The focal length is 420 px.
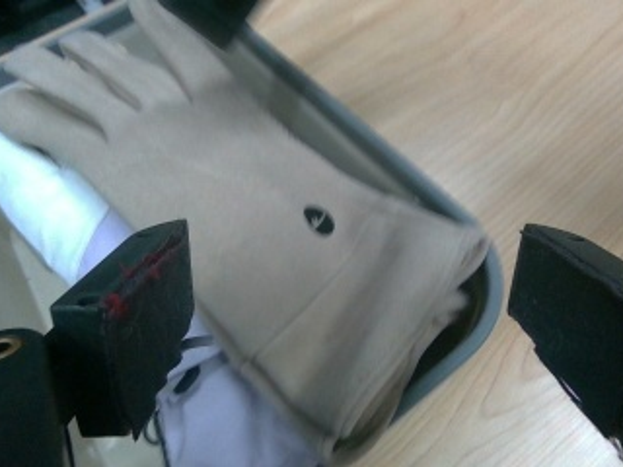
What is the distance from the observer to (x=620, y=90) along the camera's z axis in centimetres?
29.6

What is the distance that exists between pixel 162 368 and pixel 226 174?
0.107m

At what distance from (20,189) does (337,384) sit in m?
0.163

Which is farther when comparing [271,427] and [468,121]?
[468,121]

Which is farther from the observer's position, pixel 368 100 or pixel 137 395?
pixel 368 100

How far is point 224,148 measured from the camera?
7.12 inches

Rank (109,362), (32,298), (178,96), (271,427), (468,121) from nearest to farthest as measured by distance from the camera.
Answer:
(109,362) → (271,427) → (178,96) → (32,298) → (468,121)

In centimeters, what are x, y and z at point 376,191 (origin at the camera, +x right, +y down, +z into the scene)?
(2.9, -1.9, 18.9)

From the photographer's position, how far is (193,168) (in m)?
0.176

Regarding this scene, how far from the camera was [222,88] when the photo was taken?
7.66 inches

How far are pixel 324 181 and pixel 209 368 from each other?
85 mm

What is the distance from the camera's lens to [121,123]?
18.3 cm

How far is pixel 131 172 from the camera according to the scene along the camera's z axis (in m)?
0.174

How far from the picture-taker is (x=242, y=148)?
0.181 meters

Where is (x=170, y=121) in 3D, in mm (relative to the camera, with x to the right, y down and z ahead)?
(-62, -49, 185)

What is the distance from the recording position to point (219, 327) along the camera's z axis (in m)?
0.148

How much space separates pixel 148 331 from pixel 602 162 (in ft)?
0.970

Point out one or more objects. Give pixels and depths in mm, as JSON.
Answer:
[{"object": "beige glove", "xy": [273, 255], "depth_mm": 160}, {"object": "white glove", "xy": [47, 201], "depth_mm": 183}]
